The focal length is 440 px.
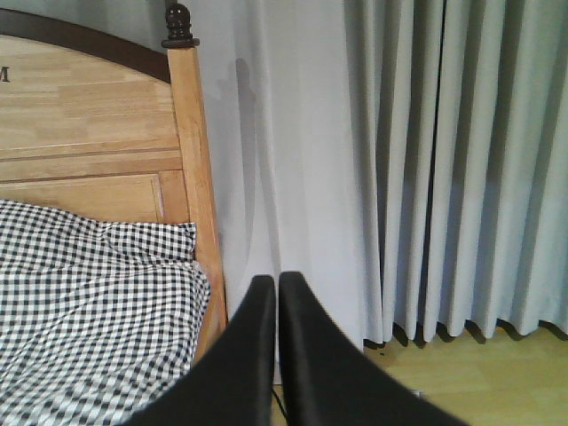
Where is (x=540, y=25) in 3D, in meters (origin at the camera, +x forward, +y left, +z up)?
(1.244, -0.740, 0.473)

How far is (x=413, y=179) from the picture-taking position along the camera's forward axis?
1380 mm

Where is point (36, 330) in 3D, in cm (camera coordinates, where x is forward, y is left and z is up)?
(89.1, 47.7, -27.3)

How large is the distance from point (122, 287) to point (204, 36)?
665mm

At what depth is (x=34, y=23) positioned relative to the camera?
102.2 centimetres

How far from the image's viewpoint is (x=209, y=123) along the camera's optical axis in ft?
4.03

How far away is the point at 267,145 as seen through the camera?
1.17 m

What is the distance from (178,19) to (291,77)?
1.052 ft

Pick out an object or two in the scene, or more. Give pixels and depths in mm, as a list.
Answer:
- arched headboard (80,116): 1088 mm

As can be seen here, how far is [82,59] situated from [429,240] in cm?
111.6

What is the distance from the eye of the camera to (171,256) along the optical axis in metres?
1.13

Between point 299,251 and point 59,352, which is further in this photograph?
point 299,251

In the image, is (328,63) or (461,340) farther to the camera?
(461,340)

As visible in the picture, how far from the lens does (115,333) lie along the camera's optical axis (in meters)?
0.86

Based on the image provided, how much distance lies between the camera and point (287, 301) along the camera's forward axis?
0.328 feet

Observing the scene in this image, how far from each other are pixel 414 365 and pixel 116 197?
1083 millimetres

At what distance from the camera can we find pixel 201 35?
116.4 cm

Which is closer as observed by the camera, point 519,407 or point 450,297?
point 519,407
